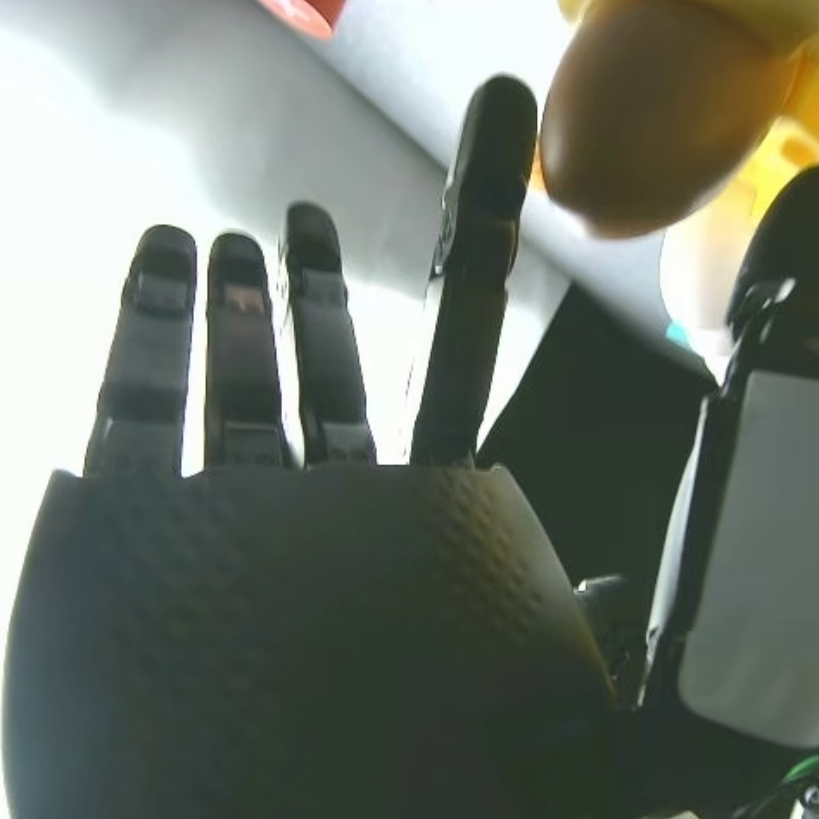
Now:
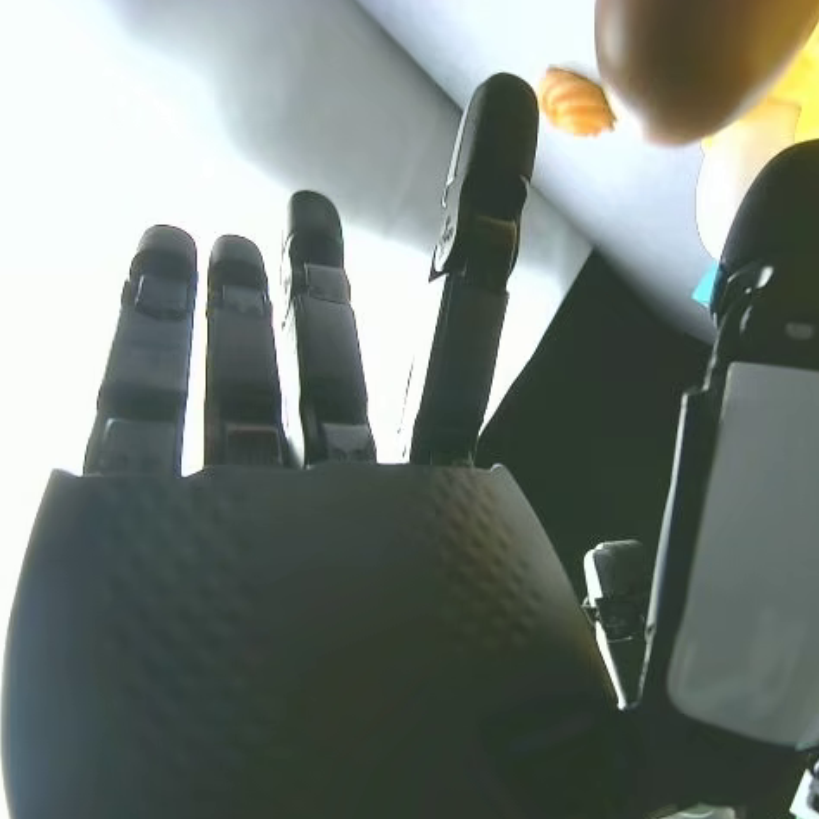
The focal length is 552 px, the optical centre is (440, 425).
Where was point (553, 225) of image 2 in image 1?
[533, 263]
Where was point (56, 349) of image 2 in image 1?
[44, 402]
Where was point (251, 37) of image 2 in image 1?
[231, 101]
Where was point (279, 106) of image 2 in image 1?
[259, 164]
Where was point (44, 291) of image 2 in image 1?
[32, 347]
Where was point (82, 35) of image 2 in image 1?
[68, 107]
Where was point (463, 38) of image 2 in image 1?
[434, 100]
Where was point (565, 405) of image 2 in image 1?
[551, 433]
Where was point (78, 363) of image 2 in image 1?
[66, 415]
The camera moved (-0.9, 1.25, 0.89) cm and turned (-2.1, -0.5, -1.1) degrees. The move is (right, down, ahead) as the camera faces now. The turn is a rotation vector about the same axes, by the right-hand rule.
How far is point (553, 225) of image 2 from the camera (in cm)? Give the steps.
In image 1: (533, 263)
Lens distortion: small
Corrected for the turn = (533, 263) rotated by (2.1, 0.5, 1.1) degrees = (542, 242)
Shift in y = 242 − 225 = 17 px
Pixels from centre = 242 − 425 = -183 px
Depth = (focal length × move down − pixels from centre × move ahead) / shift = (552 × 1.25 − (-183) × 0.89) / 17 = (690 − (-162.87)) / 17 = 852.87 / 17 = 50.2 cm
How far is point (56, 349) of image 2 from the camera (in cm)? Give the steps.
In image 1: (44, 402)
Lens distortion: too large to triangulate
Depth ≈ 27.9 cm
